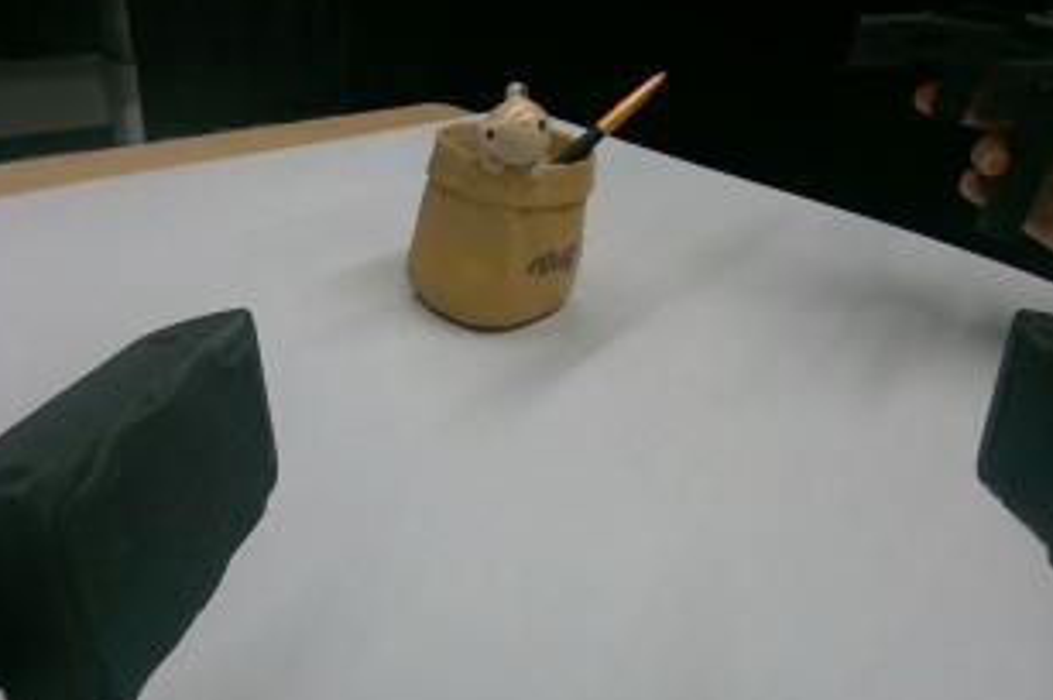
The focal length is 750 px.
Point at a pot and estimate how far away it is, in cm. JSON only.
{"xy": [505, 241], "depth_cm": 32.6}
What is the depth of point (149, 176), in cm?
42.8
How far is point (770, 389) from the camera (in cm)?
34.9
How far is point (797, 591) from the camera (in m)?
0.241
